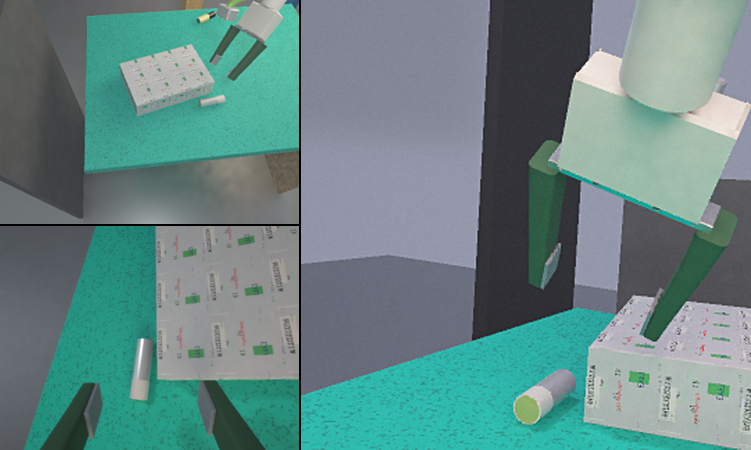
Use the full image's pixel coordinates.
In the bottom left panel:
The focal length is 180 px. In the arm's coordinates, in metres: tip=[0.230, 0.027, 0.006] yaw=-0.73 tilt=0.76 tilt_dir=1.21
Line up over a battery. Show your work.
Battery: pixel (142, 369)
Spot straight below the gripper: (174, 389)
Error right in the picture: about -0.031 m
Error up in the picture: about 0.023 m
Picture right, in the arm's axes = (cos(yaw), sin(yaw)) = (cos(-0.73), sin(-0.73)) = (0.745, -0.667)
Picture up, in the arm's axes = (-sin(yaw), cos(yaw)) = (0.667, 0.745)
Move = error right * picture right + error up * picture up = -0.031 * (0.745, -0.667) + 0.023 * (0.667, 0.745) = (-0.008, 0.038) m
Goal = tip + move = (0.230, 0.027) + (-0.008, 0.038) = (0.222, 0.065) m
Distance to move = sqrt((-0.008)^2 + 0.038^2) = 0.039 m
Already lined up (within 0.02 m)? 0.039 >= 0.02, so no
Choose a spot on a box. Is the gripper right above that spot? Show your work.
Box: pixel (227, 302)
Spot straight below the gripper: (174, 389)
Error right in the picture: about 0.063 m
Error up in the picture: about 0.075 m
Picture right, in the arm's axes = (cos(yaw), sin(yaw)) = (cos(-0.73), sin(-0.73)) = (0.745, -0.667)
Picture up, in the arm's axes = (-sin(yaw), cos(yaw)) = (0.667, 0.745)
Move = error right * picture right + error up * picture up = 0.063 * (0.745, -0.667) + 0.075 * (0.667, 0.745) = (0.097, 0.014) m
Goal = tip + move = (0.230, 0.027) + (0.097, 0.014) = (0.327, 0.041) m
Distance to move = sqrt(0.097^2 + 0.014^2) = 0.098 m
Lined up (within 0.02 m)? 0.098 >= 0.02, so no
